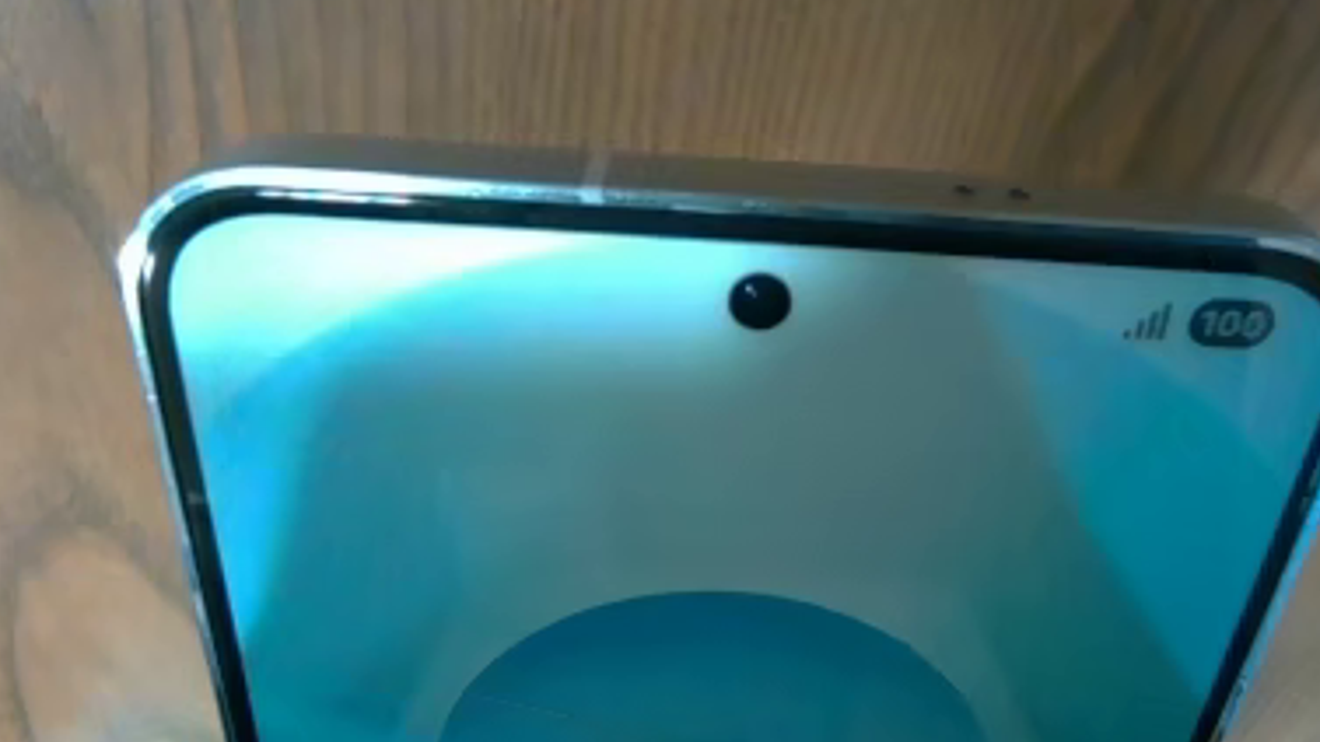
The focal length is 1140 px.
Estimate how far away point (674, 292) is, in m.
0.066
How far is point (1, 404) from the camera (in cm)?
24.7
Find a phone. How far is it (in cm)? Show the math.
Location: (751, 491)
Endpoints: (197, 598), (1279, 598)
Size in the image = 1279 − 197 = 1082 px
Real size ≈ 7.3 cm
Depth = focal length × real size / size in the image = 1140 × 7.3 / 1082 = 7.7 cm
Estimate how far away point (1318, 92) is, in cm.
23.5
